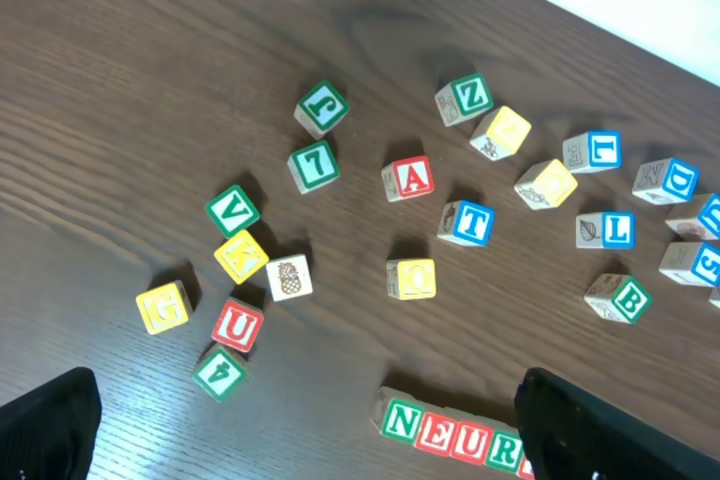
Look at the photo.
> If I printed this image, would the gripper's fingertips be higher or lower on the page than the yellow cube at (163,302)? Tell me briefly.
The gripper's fingertips are lower in the image.
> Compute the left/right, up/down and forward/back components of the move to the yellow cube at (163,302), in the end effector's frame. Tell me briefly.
Go 10cm to the left, 11cm down and 19cm forward.
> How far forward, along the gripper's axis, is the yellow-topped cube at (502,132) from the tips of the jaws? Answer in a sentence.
The gripper's remaining advance to be level with the yellow-topped cube at (502,132) is 28cm.
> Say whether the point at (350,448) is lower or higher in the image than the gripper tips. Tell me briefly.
In the image, the point at (350,448) appears lower than the gripper tips.
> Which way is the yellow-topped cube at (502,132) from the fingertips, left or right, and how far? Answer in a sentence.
The sideways correction needed to align the end effector with the yellow-topped cube at (502,132) is 16cm to the right.
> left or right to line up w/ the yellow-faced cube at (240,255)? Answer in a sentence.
Relative to the gripper, the yellow-faced cube at (240,255) is on the left.
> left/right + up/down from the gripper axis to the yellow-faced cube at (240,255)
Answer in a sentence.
It's 5cm to the left and 8cm down in the gripper's frame.
